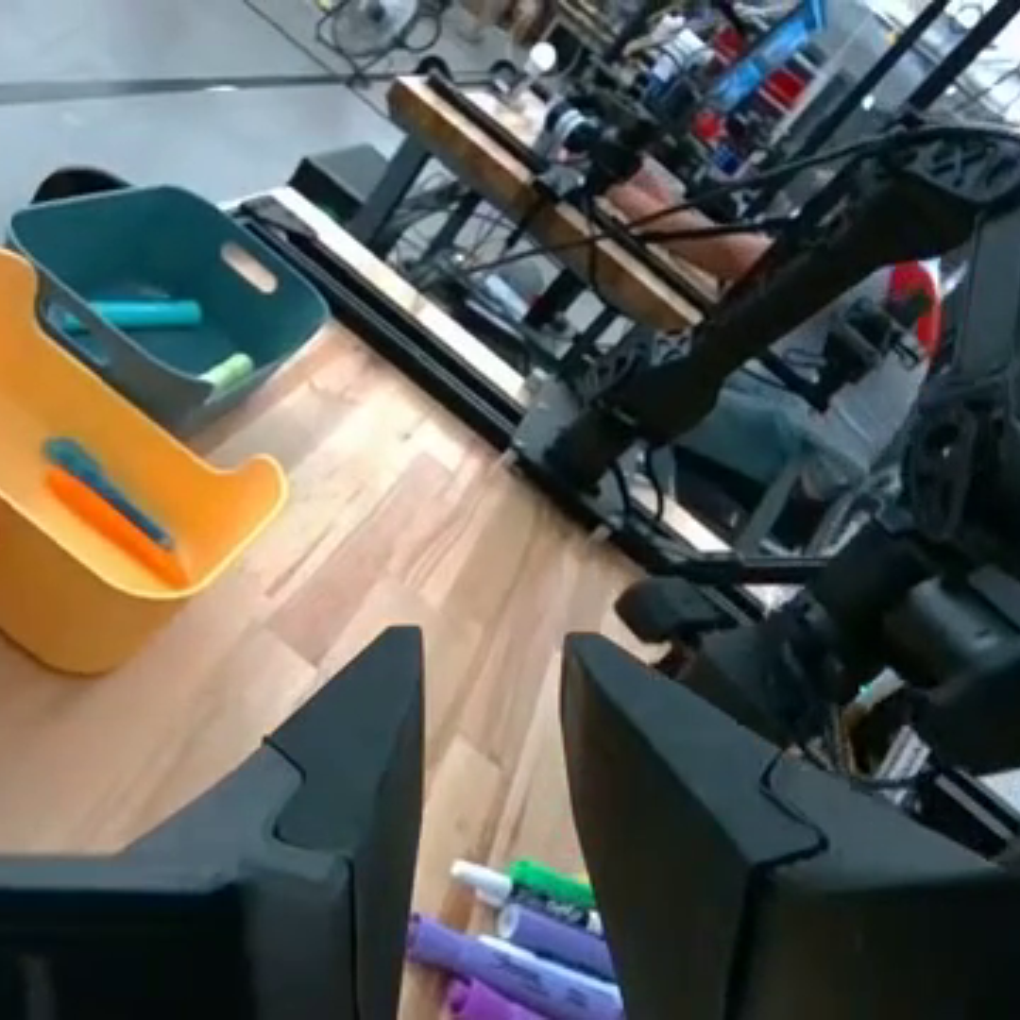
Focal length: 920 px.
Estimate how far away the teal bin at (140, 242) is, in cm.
60.6
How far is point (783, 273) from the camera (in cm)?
66.5
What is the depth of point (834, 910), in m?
0.052
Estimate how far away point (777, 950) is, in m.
0.058
